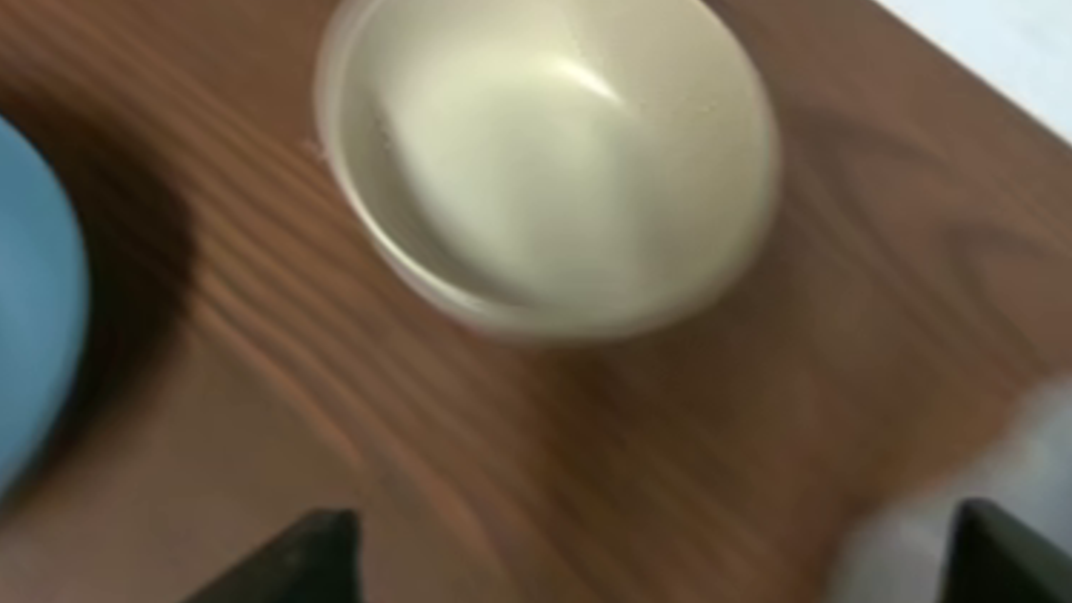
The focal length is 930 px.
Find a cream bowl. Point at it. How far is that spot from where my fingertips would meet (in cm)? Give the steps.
Where the fingertips would meet: at (625, 553), depth ~ 9.5 cm
Cream bowl: at (544, 132), depth ~ 41.5 cm
Forward = object depth - fingertip depth = 41.5 - 9.5 = 32.0 cm
Right of the fingertips ~ -3.9 cm
Down from the fingertips ~ -7.5 cm
Distance = sqrt(forward**2 + right**2 + down**2) = sqrt(32.0**2 + (-3.9)**2 + (-7.5)**2) = 33.1 cm
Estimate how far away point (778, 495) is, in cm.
37.6
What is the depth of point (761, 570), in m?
0.361
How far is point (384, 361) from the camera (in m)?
0.352
